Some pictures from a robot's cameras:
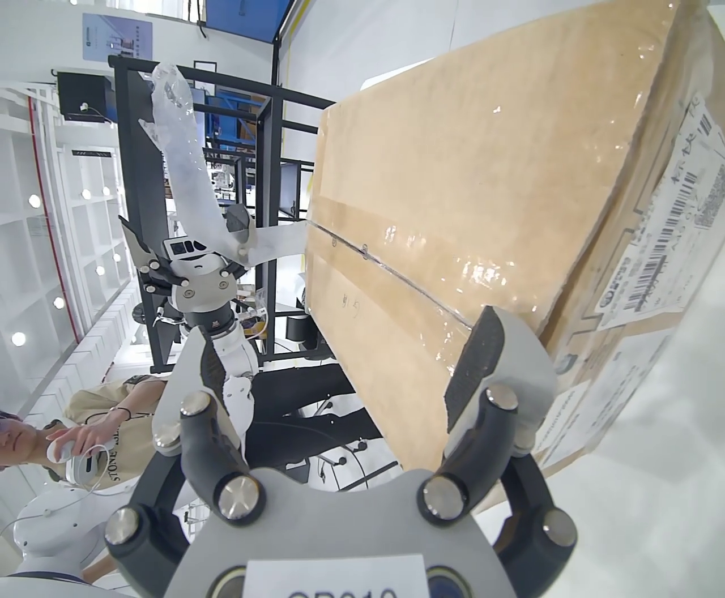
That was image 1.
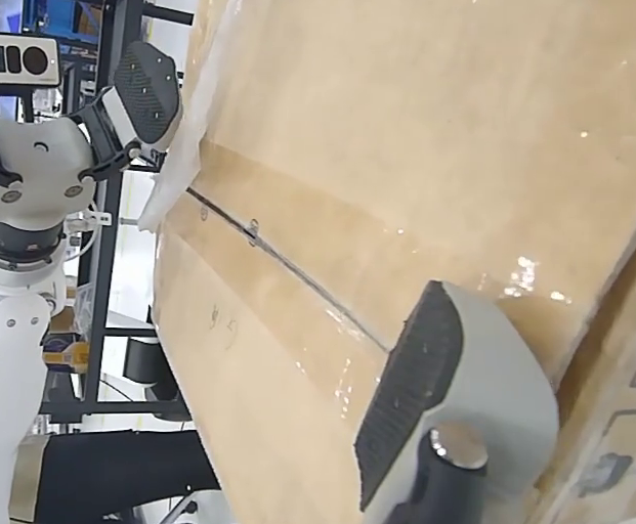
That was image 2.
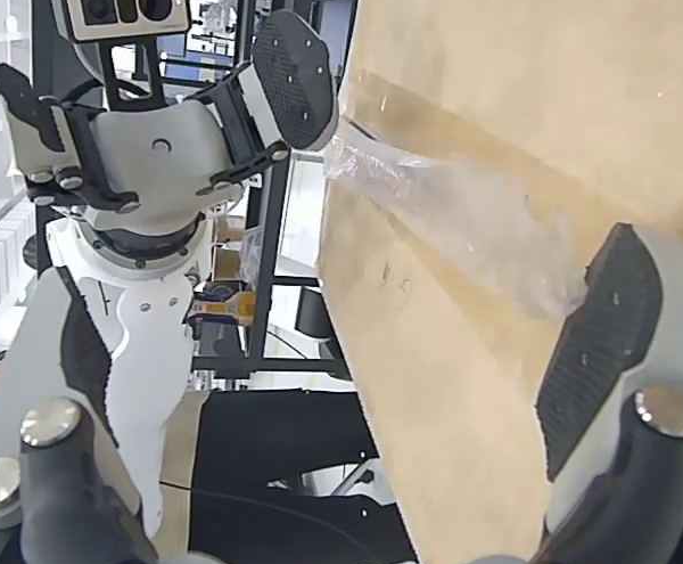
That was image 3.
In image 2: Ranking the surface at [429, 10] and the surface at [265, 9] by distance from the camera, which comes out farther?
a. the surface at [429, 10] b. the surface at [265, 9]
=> b
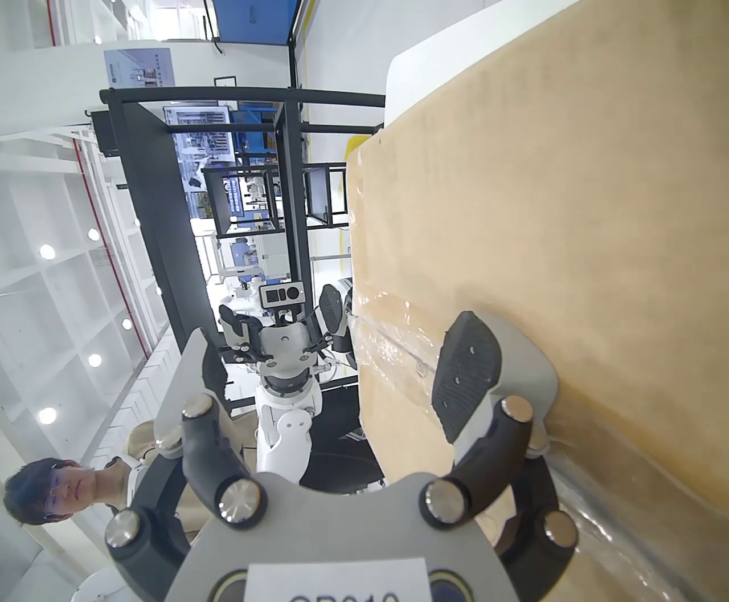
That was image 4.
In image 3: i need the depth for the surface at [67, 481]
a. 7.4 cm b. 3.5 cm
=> a
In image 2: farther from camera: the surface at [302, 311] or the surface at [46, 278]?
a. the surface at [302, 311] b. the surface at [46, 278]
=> b
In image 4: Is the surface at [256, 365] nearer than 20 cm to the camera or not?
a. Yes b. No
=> b
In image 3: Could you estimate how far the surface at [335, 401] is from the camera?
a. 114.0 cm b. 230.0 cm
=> a
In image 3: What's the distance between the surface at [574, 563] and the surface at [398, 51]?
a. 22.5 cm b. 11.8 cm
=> a
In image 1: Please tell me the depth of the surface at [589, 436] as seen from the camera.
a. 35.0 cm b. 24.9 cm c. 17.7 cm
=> c
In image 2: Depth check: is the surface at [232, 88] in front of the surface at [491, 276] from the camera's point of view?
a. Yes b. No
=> b
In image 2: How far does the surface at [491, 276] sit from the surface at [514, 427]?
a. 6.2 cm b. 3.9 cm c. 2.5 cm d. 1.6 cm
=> b
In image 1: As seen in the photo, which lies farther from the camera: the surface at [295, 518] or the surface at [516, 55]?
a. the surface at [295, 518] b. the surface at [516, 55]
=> b
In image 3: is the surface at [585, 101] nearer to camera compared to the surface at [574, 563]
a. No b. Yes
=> a
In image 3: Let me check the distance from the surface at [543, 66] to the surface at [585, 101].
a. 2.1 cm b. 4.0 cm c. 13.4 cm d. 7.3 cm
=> a
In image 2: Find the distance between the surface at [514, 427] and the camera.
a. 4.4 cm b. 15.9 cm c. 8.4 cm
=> c
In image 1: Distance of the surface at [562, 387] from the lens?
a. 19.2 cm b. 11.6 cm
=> b
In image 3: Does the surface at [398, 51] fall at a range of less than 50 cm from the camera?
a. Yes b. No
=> a
